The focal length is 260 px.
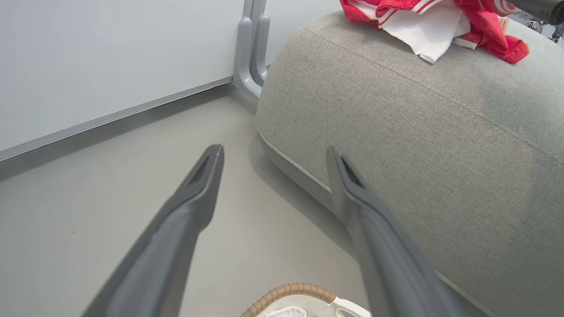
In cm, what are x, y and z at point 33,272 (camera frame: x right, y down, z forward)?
(-36.2, 16.8, 34.4)

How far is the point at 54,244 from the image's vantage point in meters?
0.375

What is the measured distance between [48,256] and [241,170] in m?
0.359

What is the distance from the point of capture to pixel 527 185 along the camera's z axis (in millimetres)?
282

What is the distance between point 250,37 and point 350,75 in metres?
0.390

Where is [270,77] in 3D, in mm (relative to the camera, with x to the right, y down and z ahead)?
(-20, -143, 436)

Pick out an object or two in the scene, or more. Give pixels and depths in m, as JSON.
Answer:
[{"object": "basket", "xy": [288, 290], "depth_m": 0.287}, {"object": "seat", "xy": [429, 143], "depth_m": 0.315}]

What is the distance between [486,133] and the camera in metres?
0.293

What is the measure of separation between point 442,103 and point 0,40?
0.579 meters

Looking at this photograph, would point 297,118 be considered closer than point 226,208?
Yes

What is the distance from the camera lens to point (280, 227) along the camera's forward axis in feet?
1.649

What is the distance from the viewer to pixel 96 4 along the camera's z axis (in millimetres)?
351

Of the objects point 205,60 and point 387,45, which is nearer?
point 387,45

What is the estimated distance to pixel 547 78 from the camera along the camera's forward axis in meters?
0.358

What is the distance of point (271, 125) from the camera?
46.0 cm

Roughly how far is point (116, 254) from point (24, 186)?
226 mm

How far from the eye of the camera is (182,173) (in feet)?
1.725

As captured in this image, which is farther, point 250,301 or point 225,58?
point 225,58
